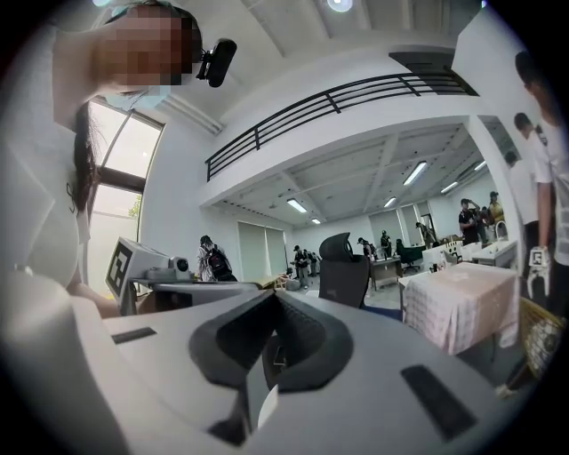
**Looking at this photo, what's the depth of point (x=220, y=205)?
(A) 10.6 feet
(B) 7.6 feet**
(A)

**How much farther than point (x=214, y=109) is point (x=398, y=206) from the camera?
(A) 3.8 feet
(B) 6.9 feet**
(A)

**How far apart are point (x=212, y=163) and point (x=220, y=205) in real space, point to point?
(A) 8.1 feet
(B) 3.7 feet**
(B)

